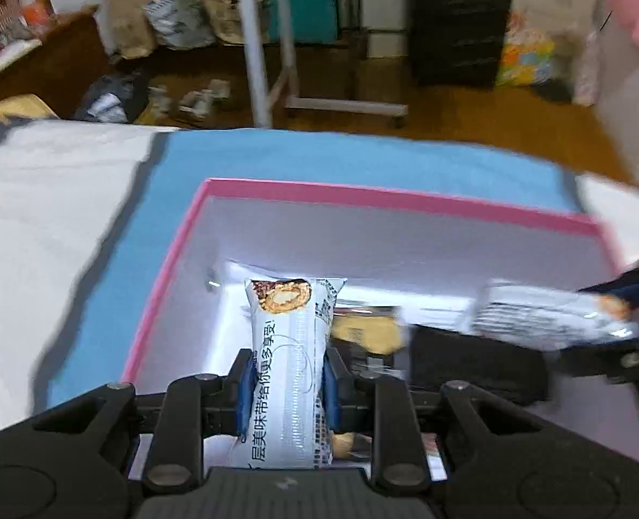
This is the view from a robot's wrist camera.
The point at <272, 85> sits 123 centimetres from the camera.
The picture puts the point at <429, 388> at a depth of 26 centimetres.
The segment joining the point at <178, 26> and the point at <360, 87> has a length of 71 centimetres.
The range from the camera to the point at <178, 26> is 123 centimetres.
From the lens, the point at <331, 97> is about 129 centimetres away.
